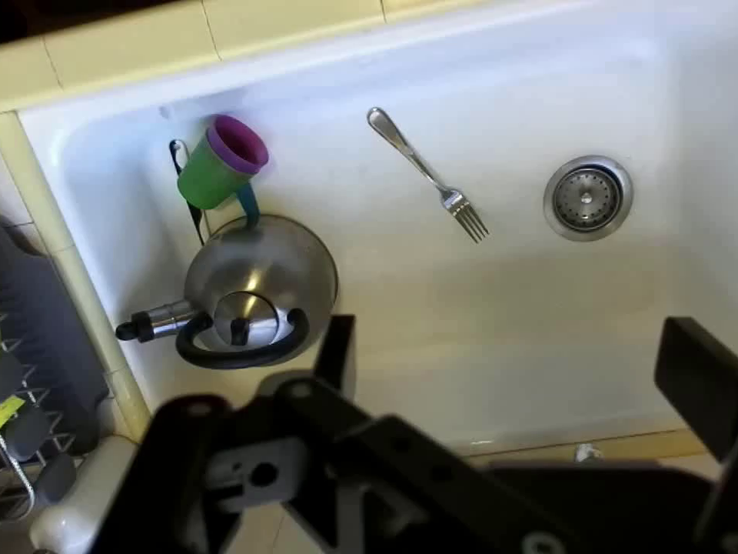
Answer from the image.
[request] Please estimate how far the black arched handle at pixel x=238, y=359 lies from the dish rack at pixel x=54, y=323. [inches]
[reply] 8.6
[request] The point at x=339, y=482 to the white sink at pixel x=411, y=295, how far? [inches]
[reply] 26.9
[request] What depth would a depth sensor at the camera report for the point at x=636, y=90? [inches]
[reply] 24.8
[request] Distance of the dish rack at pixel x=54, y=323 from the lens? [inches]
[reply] 24.9
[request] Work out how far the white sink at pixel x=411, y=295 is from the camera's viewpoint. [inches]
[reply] 30.6
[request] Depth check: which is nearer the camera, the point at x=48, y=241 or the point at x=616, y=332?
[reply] point at x=48, y=241
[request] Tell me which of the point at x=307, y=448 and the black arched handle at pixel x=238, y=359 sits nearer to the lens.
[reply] point at x=307, y=448
